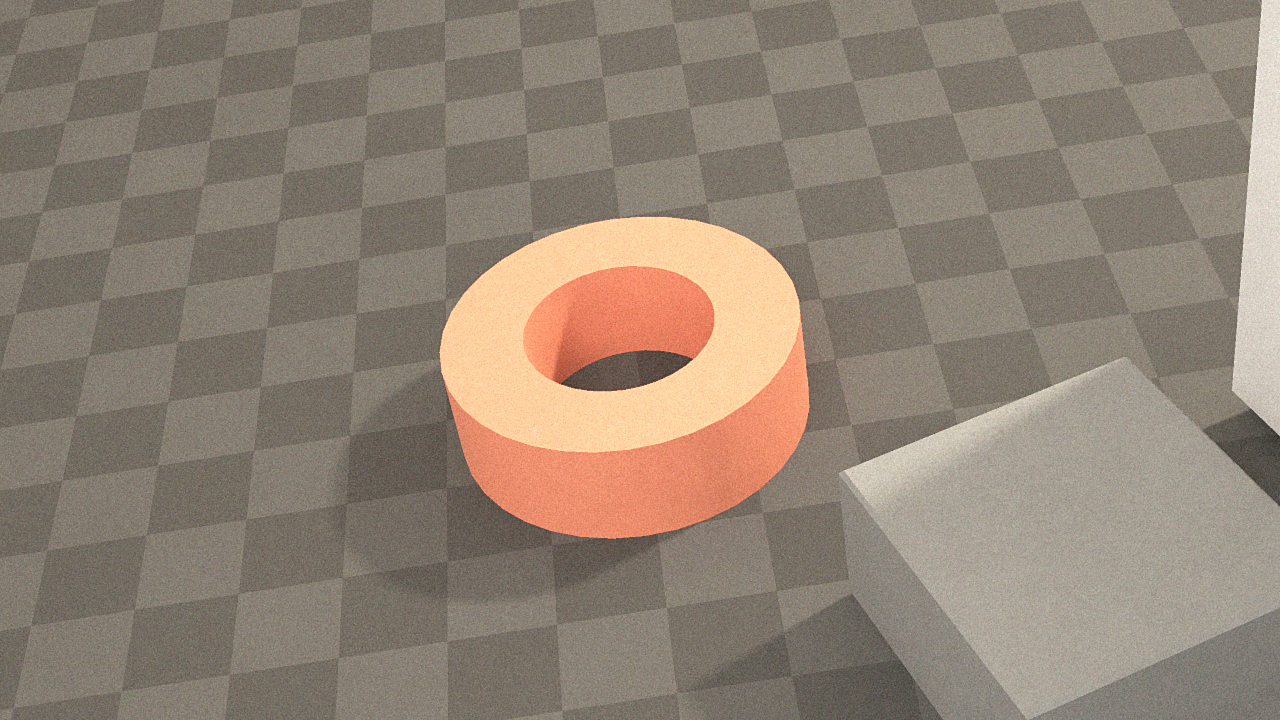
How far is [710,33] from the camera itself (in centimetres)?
42.4

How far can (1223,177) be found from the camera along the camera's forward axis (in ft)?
1.186

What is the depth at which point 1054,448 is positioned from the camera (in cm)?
27.7

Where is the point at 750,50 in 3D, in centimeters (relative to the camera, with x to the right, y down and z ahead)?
(2.4, -6.6, 41.7)

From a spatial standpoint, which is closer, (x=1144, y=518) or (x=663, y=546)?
(x=1144, y=518)

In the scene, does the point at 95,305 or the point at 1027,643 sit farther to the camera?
the point at 95,305

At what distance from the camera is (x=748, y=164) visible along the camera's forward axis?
385mm

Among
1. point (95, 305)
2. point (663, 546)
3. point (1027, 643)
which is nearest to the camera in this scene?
point (1027, 643)

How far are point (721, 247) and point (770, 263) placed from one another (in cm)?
1.0

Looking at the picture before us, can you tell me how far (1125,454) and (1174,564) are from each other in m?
0.022

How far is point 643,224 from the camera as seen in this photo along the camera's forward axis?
34.3 centimetres

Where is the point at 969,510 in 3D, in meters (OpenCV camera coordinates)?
(0.045, 0.021, 0.271)

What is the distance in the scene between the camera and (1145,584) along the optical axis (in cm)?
25.6

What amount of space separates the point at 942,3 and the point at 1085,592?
0.643ft

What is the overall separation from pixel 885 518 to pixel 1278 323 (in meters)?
0.070

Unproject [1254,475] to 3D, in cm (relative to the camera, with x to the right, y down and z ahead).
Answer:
(9.5, 1.8, 30.4)

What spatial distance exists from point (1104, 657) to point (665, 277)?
114 millimetres

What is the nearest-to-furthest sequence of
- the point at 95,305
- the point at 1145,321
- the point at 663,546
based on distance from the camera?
the point at 663,546
the point at 1145,321
the point at 95,305

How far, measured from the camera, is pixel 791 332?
1.035ft

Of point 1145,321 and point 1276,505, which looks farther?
point 1145,321

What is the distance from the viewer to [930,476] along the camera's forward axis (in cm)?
27.7

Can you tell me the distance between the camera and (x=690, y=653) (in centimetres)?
29.2

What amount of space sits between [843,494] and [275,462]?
108 mm
